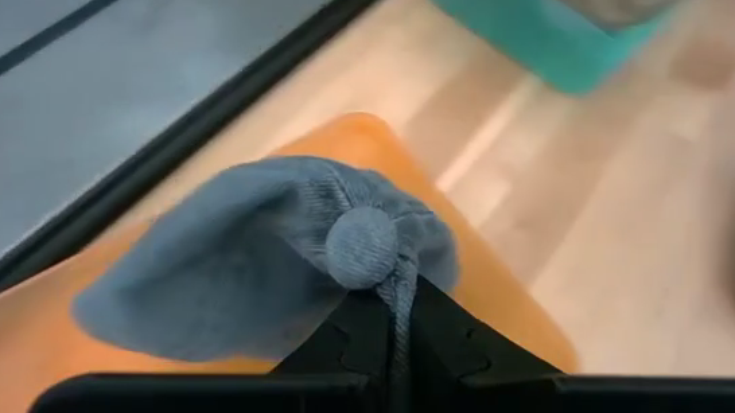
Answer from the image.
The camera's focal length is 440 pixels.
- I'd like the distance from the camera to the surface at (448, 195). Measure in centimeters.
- Somewhere near 32.0 cm.
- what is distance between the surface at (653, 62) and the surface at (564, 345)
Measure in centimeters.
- Just about 31.5 cm.
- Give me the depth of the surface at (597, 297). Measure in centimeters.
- That's 29.5 cm.
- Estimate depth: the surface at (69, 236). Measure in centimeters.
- That's 27.3 cm.
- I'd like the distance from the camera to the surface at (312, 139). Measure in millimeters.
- Looks like 253 mm.
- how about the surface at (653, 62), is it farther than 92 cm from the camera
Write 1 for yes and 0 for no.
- 0
